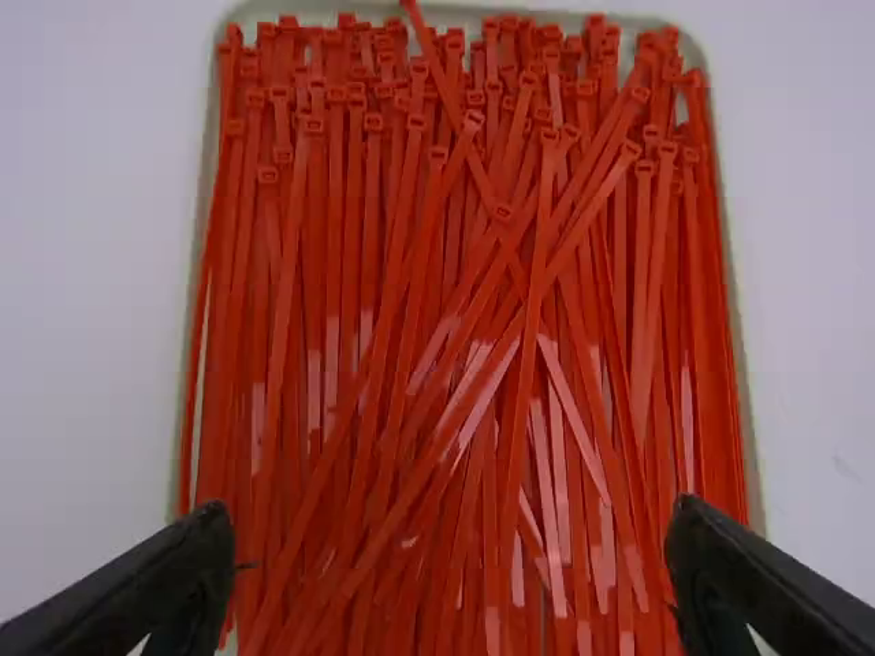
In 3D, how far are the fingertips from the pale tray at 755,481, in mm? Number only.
212
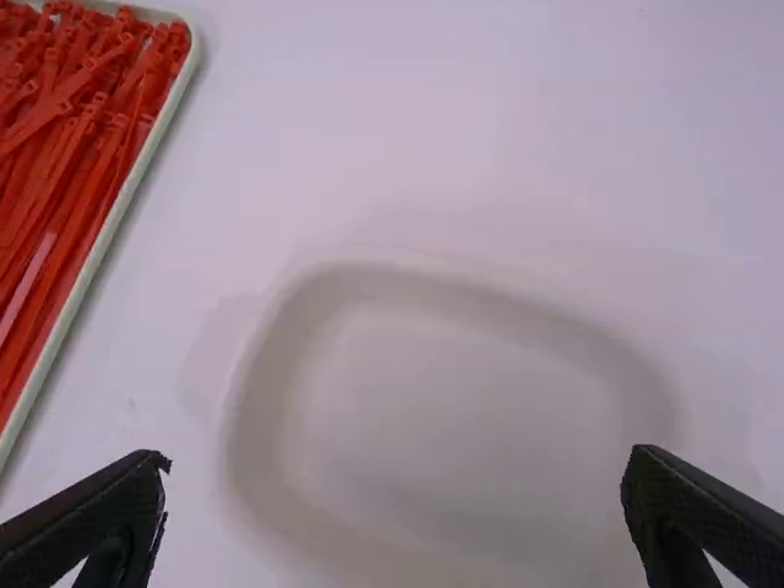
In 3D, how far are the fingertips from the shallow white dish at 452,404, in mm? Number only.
145
